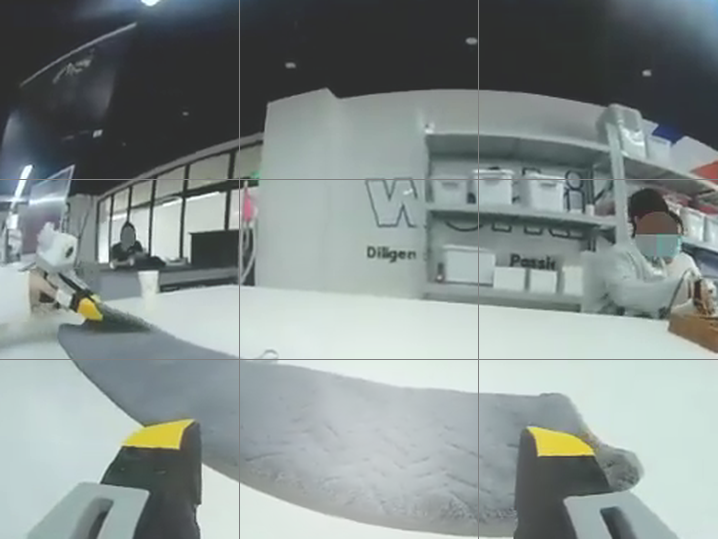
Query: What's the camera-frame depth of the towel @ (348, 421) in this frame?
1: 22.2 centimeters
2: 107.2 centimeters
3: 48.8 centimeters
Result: 1
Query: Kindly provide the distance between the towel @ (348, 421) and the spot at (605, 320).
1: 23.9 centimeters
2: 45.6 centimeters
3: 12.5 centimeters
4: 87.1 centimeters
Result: 4
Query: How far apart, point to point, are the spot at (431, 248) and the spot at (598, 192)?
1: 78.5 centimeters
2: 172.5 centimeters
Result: 2
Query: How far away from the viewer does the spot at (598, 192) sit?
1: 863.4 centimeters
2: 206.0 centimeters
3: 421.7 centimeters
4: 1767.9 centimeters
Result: 2
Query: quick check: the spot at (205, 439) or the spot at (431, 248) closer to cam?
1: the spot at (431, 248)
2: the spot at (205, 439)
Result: 2
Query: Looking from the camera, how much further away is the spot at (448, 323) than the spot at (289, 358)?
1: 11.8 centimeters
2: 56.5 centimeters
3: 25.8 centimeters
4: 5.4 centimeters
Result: 3
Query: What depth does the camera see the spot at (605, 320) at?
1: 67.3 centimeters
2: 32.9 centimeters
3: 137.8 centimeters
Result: 1
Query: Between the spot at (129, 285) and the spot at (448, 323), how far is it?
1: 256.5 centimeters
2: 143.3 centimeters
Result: 1
